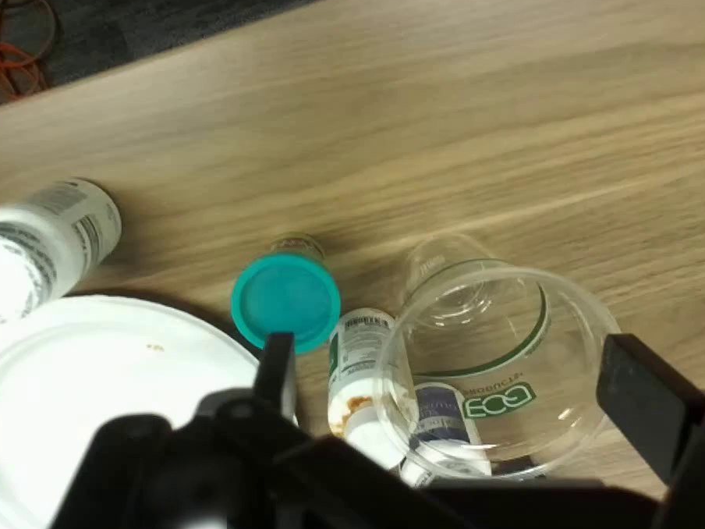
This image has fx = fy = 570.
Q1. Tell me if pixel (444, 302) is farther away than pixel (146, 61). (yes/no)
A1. yes

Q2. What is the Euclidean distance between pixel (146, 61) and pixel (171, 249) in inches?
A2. roughly 3.8 inches

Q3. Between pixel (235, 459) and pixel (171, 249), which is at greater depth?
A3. pixel (171, 249)

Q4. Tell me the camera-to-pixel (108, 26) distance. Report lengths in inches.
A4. roughly 50.0 inches

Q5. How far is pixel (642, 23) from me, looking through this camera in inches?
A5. roughly 10.8 inches

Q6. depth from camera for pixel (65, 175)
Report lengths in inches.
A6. roughly 11.6 inches

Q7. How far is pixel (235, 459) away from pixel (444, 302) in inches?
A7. roughly 9.1 inches

